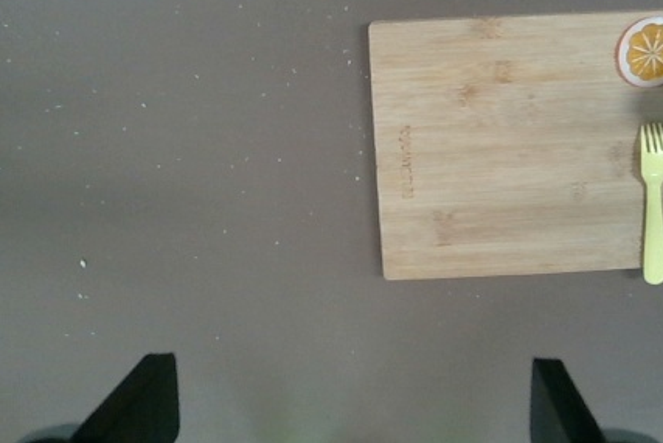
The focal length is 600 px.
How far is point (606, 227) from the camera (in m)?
0.550
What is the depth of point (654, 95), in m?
0.509
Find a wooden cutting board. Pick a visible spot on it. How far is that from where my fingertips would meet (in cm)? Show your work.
Where the fingertips would meet: pixel (360, 372), depth ≈ 16.4 cm
Wooden cutting board: pixel (508, 115), depth ≈ 51.4 cm
Ahead = object depth - fingertip depth = 51.4 - 16.4 = 35.0 cm
Right of the fingertips ≈ 10.4 cm
Down from the fingertips ≈ -9.2 cm
Total distance = √(ahead² + right² + down²) = √(35.0² + 10.4² + (-9.2)²) = 37.7 cm
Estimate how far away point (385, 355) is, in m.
0.609
